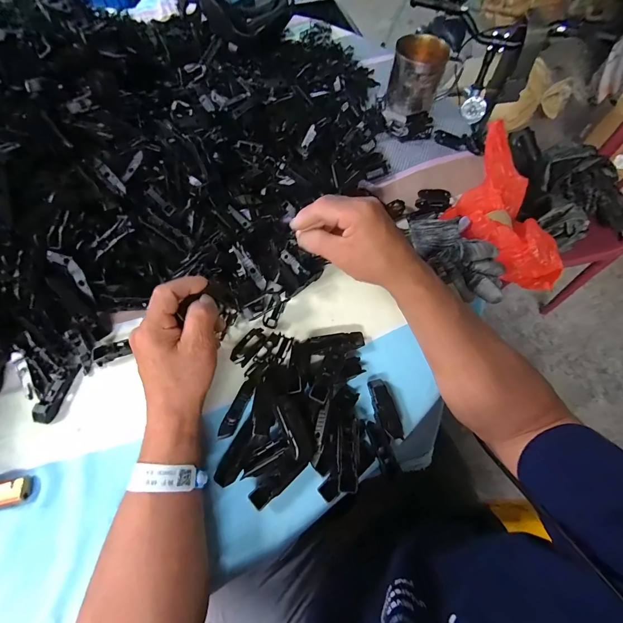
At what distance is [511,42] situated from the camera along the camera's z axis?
935 mm

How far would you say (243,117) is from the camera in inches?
19.51

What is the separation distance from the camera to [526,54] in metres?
0.882

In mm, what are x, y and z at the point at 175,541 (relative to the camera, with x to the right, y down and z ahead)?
(-111, 187, 264)

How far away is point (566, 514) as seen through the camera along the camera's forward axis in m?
0.276

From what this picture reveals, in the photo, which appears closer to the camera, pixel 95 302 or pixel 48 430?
pixel 48 430

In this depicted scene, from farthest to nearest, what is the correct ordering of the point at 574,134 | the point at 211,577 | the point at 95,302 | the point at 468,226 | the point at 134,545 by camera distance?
the point at 574,134 → the point at 468,226 → the point at 95,302 → the point at 211,577 → the point at 134,545

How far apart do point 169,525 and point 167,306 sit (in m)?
0.180

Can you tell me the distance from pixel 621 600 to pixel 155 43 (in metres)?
0.924

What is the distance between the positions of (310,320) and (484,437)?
23.6 centimetres

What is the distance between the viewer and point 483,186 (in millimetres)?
485

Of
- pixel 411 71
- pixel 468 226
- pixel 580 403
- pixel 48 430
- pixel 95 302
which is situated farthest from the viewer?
pixel 580 403

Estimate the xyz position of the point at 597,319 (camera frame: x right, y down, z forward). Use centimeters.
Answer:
(118.5, 3.4, 134.8)

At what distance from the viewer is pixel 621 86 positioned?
185.2 cm

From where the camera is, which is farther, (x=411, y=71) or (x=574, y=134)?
(x=574, y=134)

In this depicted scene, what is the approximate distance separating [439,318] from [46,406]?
424 millimetres

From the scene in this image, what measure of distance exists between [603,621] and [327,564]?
466 mm

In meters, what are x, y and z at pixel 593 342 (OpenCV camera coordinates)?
(1.103, 0.121, 1.270)

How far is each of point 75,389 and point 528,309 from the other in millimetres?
1556

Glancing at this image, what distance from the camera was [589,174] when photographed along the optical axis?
935 mm

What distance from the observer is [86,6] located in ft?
1.956

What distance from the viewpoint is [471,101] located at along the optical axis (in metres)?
1.005

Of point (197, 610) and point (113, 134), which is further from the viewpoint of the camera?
point (113, 134)
